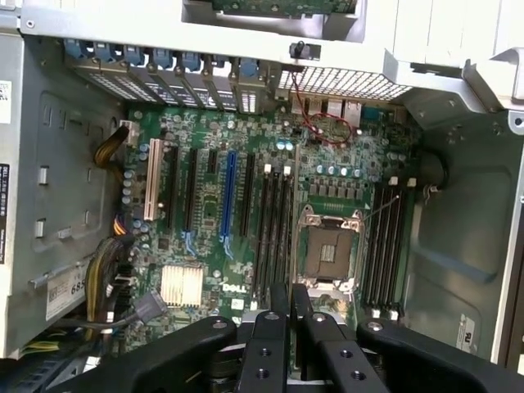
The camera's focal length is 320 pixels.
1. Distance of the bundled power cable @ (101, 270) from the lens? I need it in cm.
27.5
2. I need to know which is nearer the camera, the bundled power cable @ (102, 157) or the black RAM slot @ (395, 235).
bundled power cable
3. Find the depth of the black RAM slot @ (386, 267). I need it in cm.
36.5
